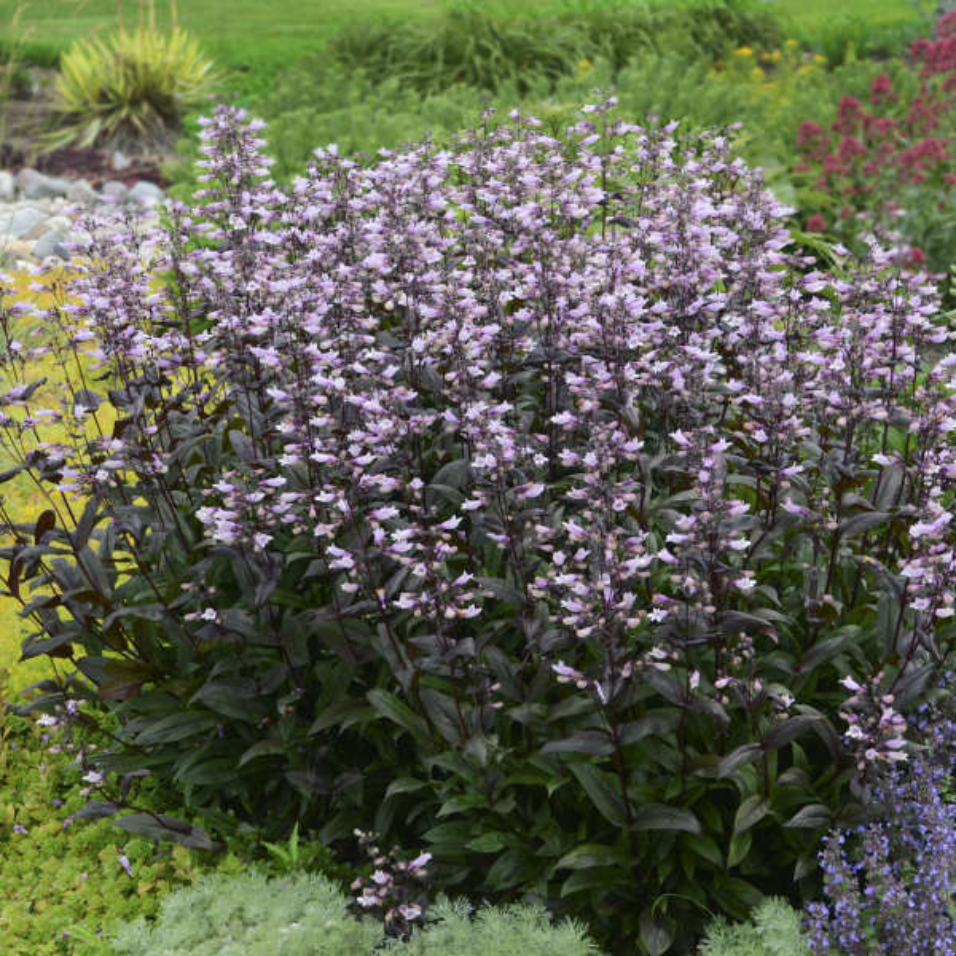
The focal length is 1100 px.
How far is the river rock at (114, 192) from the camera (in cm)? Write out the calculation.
Edges: (100, 192), (127, 192)
True size ≈ 28.7 cm
Size in the image = 127 - 100 = 27 px
Distance from the camera = focal length × true size / size in the image = 1100 × 28.7 / 27 = 1169.3 cm
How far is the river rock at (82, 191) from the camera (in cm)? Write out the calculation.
Edges: (66, 195), (98, 195)
True size ≈ 33.1 cm
Size in the image = 98 - 66 = 32 px
Distance from the camera = focal length × true size / size in the image = 1100 × 33.1 / 32 = 1137.8 cm
